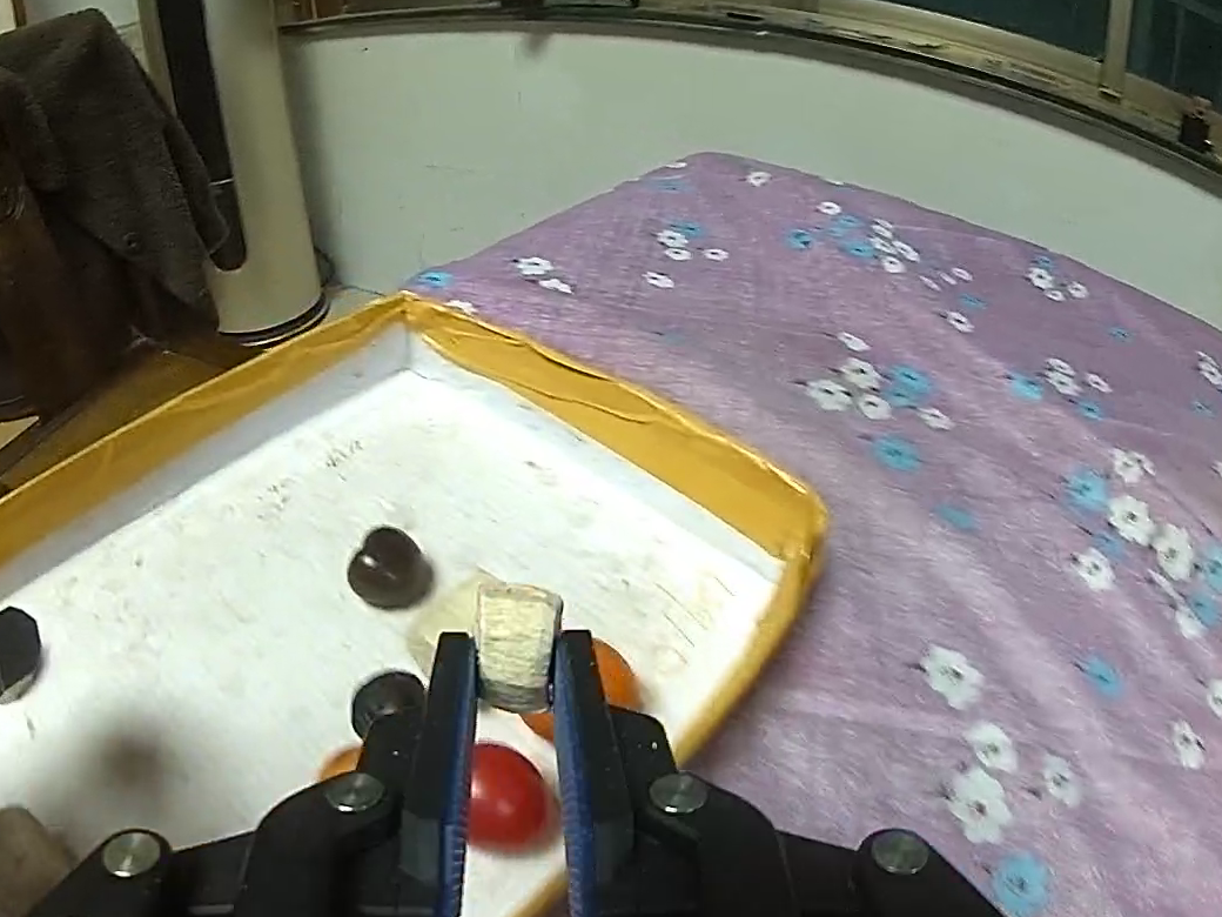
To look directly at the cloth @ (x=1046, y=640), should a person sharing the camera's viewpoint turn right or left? Right
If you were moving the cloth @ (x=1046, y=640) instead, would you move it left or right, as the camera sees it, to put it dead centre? Left
